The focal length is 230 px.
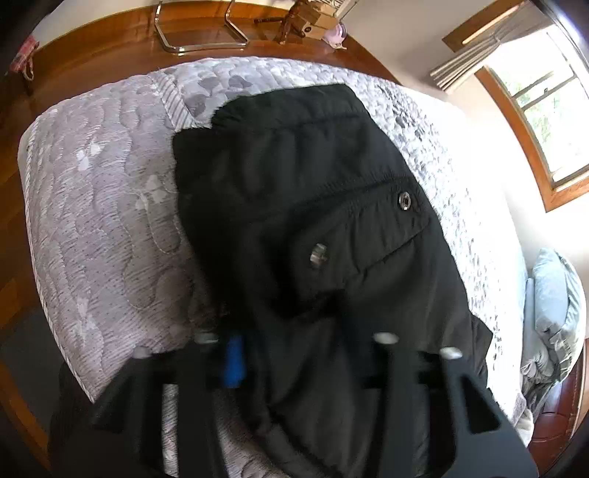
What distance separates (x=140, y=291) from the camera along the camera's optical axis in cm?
9.3

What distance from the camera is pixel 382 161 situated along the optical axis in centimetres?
12.5

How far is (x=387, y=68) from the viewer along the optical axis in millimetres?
1501

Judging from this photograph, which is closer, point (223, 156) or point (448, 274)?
point (223, 156)

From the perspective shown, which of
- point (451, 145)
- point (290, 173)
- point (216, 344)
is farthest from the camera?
point (451, 145)

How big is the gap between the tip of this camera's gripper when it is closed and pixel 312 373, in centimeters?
4.9

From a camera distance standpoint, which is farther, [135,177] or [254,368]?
[135,177]

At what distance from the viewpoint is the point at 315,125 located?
4.42 inches

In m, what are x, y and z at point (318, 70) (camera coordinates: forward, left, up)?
(0.258, -0.034, 0.249)

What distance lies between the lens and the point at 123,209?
3.94 inches

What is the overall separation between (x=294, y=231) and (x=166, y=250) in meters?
0.07

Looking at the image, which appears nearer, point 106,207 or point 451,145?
point 106,207

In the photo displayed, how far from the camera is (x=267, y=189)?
0.304 ft

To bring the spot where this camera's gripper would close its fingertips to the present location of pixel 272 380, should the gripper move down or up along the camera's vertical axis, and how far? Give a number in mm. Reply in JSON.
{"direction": "down", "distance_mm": 22}

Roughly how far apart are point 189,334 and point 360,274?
0.09 meters

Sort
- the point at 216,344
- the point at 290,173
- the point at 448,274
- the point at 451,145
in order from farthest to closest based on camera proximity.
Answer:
the point at 451,145 → the point at 448,274 → the point at 290,173 → the point at 216,344

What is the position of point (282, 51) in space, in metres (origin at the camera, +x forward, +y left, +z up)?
(1.139, 0.088, 1.311)

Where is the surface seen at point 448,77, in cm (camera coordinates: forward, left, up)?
(106.8, -116.5, 125.6)

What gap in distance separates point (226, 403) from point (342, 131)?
0.533 ft

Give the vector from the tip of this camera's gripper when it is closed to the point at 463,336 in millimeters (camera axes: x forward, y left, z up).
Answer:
(3, -136, -42)

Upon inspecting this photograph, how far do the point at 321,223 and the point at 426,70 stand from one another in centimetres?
214.8

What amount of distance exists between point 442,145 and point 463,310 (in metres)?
0.48

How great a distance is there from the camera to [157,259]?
0.10 meters

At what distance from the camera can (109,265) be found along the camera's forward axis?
88mm

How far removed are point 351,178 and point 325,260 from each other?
0.05 m

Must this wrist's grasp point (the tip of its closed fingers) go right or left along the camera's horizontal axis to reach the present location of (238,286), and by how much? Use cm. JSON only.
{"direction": "left", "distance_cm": 2.3}

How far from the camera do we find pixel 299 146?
0.341 ft
